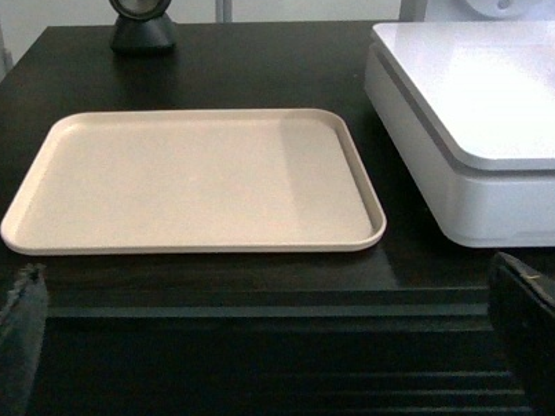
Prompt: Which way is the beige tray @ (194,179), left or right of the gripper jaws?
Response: Left.

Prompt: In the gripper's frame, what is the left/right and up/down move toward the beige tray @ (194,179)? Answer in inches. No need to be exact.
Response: Left 1 in; down 8 in.

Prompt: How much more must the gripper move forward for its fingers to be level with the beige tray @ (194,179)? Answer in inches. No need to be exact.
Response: Roughly 14 in.

